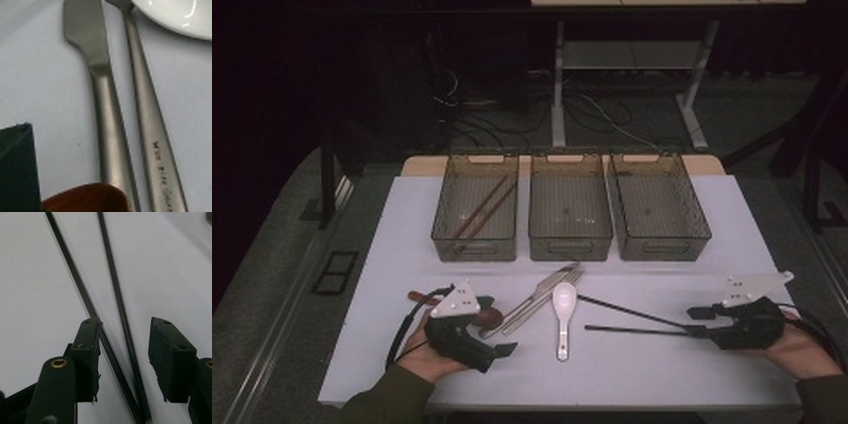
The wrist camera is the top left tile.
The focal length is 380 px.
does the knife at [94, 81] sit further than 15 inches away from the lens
no
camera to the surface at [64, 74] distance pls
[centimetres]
approximately 18.1 centimetres
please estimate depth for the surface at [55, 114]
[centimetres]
approximately 16.6 centimetres
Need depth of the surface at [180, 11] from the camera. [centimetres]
approximately 18.8 centimetres
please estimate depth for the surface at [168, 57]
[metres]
approximately 0.186 metres
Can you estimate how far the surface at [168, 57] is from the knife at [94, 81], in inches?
approximately 1.6 inches
